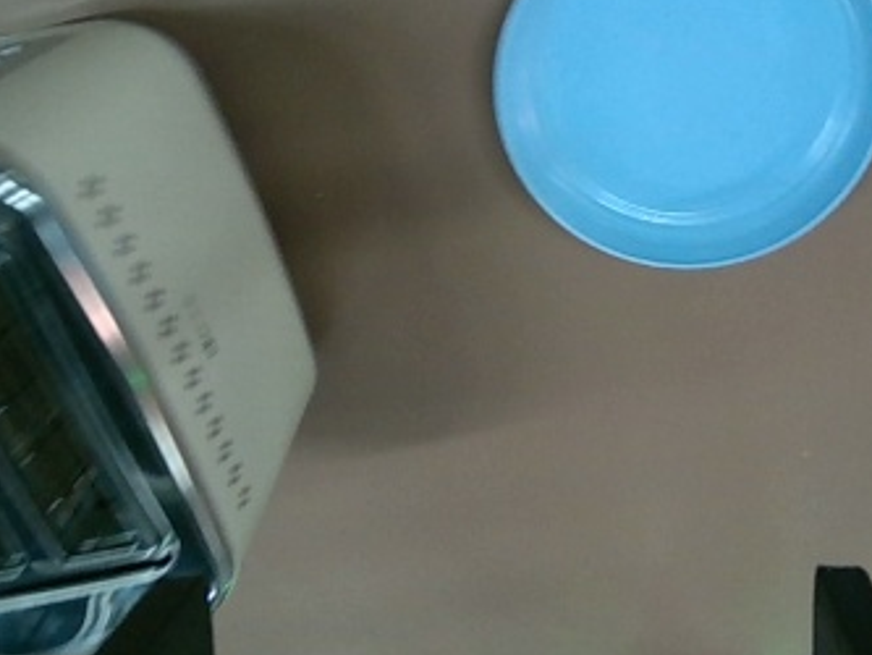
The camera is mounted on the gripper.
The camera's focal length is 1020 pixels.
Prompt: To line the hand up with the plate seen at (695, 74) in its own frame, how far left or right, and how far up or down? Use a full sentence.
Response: To center the plate seen at (695, 74) on the tool axis, the gripper moves 6.7 cm to the right and 9.7 cm up.

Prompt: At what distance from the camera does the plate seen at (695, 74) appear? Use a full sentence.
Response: The camera sees the plate seen at (695, 74) at a depth of 52.2 cm.

